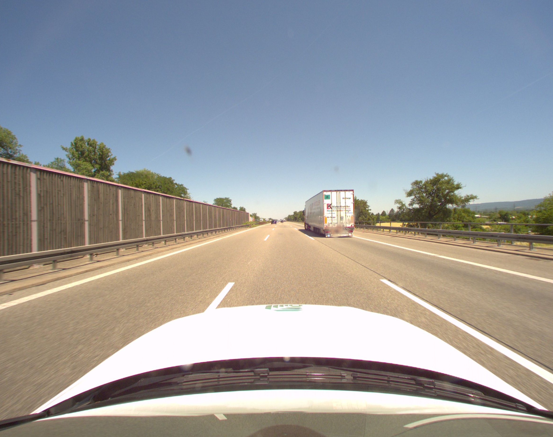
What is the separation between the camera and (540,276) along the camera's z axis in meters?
5.63

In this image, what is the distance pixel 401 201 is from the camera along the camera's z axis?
58.3 m

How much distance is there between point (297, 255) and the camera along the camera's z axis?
977 centimetres

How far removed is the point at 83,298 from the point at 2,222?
4.82 m

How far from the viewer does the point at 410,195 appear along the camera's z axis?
60566mm

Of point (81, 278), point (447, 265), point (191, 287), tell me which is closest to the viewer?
point (191, 287)

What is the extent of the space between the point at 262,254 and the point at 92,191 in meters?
7.83

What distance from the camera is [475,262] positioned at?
7.46 metres

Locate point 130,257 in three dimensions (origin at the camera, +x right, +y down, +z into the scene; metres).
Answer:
(-5.93, 1.57, 9.44)

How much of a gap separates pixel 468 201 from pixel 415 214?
34.1ft

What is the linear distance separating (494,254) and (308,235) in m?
13.2

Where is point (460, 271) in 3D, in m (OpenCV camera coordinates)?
(5.16, 1.46, 6.32)

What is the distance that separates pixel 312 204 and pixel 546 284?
2045 centimetres

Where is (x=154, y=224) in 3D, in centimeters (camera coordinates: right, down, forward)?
(-783, 39, 1490)

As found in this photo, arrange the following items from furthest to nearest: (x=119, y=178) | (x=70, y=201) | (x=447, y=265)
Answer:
1. (x=119, y=178)
2. (x=70, y=201)
3. (x=447, y=265)

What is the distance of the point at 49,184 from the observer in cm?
821

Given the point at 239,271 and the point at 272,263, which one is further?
the point at 272,263

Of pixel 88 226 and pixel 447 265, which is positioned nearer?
pixel 447 265

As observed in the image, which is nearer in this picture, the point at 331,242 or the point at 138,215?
the point at 138,215

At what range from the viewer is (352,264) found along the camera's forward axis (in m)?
7.52

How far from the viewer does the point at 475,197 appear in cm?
4883

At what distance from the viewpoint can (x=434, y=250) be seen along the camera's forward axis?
10484 mm

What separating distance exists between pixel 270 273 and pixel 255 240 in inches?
428
